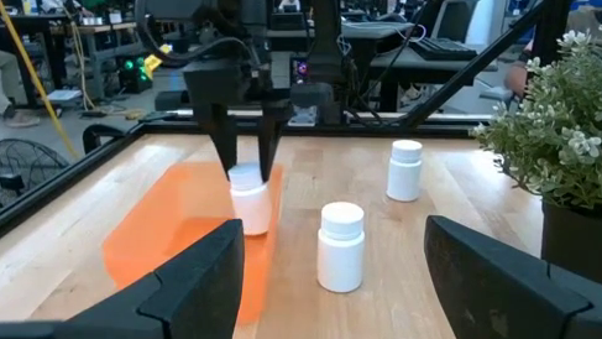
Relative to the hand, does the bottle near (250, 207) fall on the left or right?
Left.
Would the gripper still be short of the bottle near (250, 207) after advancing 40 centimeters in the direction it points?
No.
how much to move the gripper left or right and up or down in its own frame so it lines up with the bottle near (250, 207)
5.6 centimeters to the left and 12.5 centimeters down.
